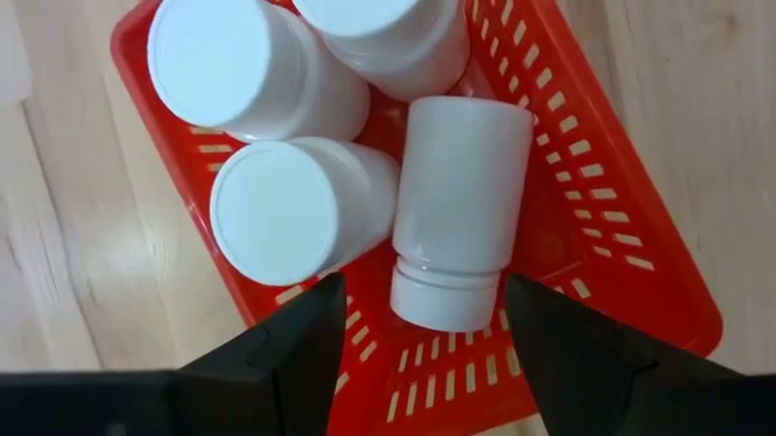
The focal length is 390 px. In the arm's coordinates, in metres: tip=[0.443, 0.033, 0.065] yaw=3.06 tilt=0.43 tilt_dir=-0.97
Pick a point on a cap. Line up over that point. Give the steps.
Cap: at (454, 303)
Where the gripper would land: (435, 282)
Error right in the picture ≈ 0.006 m
Error up in the picture ≈ -0.007 m
Picture right, in the arm's axes = (cos(yaw), sin(yaw)) = (cos(3.06), sin(3.06)) = (-0.997, 0.082)
Picture up, in the arm's axes = (-sin(yaw), cos(yaw)) = (-0.082, -0.997)
Move = error right × picture right + error up × picture up = 0.006 × (-0.997, 0.082) + (-0.007) × (-0.082, -0.997) = (-0.005, 0.007) m
Goal = tip + move = (0.443, 0.033) + (-0.005, 0.007) = (0.438, 0.040) m
Distance to move = √((-0.005)² + 0.007²) = 0.009 m
Lined up before moving (within 0.02 m)? 0.009 < 0.02, so yes
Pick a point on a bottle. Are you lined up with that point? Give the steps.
Bottle: at (467, 149)
Where the gripper would land: (435, 282)
Error right in the picture ≈ 0.011 m
Error up in the picture ≈ 0.039 m
Picture right, in the arm's axes = (cos(yaw), sin(yaw)) = (cos(3.06), sin(3.06)) = (-0.997, 0.082)
Picture up, in the arm's axes = (-sin(yaw), cos(yaw)) = (-0.082, -0.997)
Move = error right × picture right + error up × picture up = 0.011 × (-0.997, 0.082) + 0.039 × (-0.082, -0.997) = (-0.014, -0.038) m
Goal = tip + move = (0.443, 0.033) + (-0.014, -0.038) = (0.429, -0.005) m
Distance to move = √((-0.014)² + (-0.038)²) = 0.040 m
Lined up (within 0.02 m)? 0.040 ≥ 0.02, so no
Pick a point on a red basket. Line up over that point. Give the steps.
Red basket: at (604, 212)
Where the gripper would land: (435, 282)
Error right in the picture ≈ 0.049 m
Error up in the picture ≈ 0.022 m
Picture right, in the arm's axes = (cos(yaw), sin(yaw)) = (cos(3.06), sin(3.06)) = (-0.997, 0.082)
Picture up, in the arm's axes = (-sin(yaw), cos(yaw)) = (-0.082, -0.997)
Move = error right × picture right + error up × picture up = 0.049 × (-0.997, 0.082) + 0.022 × (-0.082, -0.997) = (-0.051, -0.018) m
Goal = tip + move = (0.443, 0.033) + (-0.051, -0.018) = (0.392, 0.015) m
Distance to move = √((-0.051)² + (-0.018)²) = 0.054 m
Lined up before moving (within 0.02 m)? 0.054 ≥ 0.02, so no
